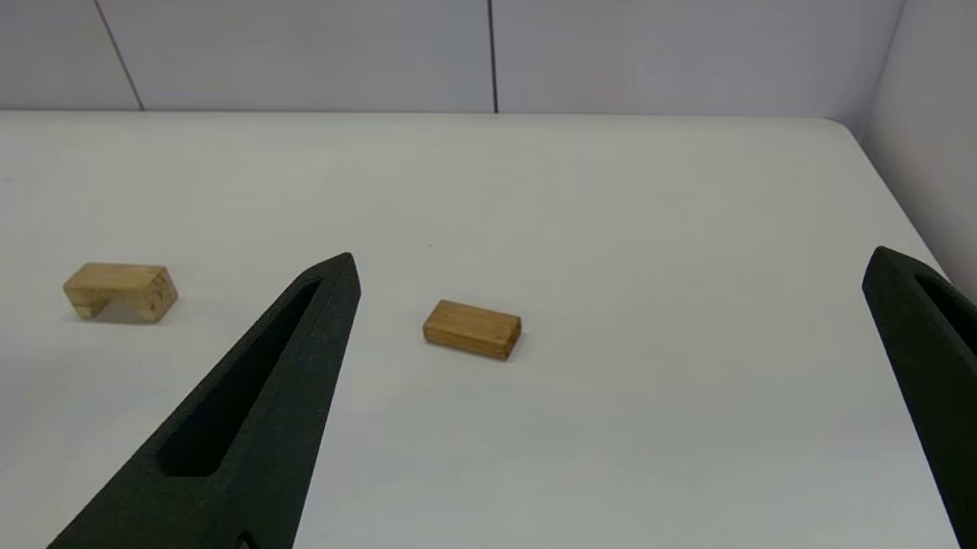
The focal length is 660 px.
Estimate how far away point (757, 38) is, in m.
0.619
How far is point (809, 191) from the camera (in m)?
0.562
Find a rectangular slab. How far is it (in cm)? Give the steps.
Pixel: (473, 327)
Opposite edges: (426, 319), (517, 340)
Apparent span = sqrt((517 - 426)^2 + (340 - 319)^2) = 93 px
Physical span ≈ 5.9 cm
Distance from the camera = focal length * physical span / apparent span = 660 * 5.9 / 93 = 41.9 cm
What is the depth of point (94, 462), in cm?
34.2
